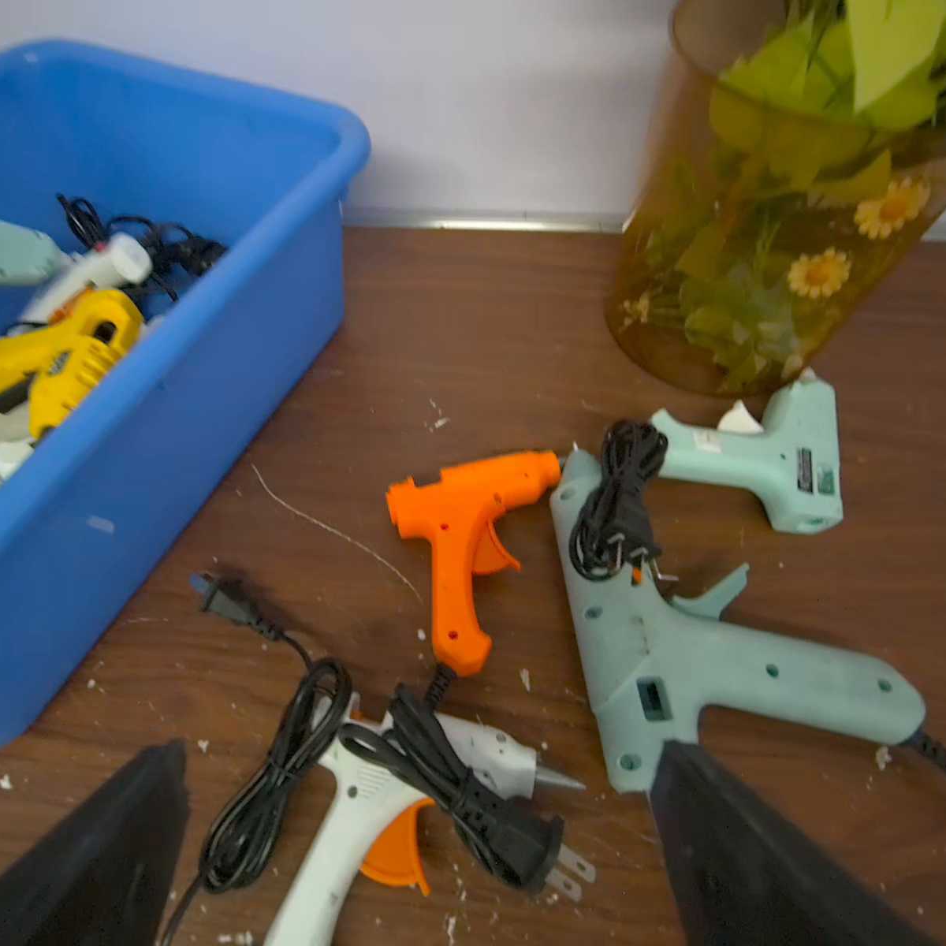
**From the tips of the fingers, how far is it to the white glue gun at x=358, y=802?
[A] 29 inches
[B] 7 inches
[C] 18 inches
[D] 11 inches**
[B] 7 inches

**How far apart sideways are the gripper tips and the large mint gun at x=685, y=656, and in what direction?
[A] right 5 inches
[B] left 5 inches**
[A] right 5 inches

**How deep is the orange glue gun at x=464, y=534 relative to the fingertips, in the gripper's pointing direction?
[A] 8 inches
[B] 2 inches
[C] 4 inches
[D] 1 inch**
[A] 8 inches

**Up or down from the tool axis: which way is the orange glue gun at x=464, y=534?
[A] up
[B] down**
[B] down

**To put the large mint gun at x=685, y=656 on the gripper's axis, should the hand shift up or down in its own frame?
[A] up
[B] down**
[B] down

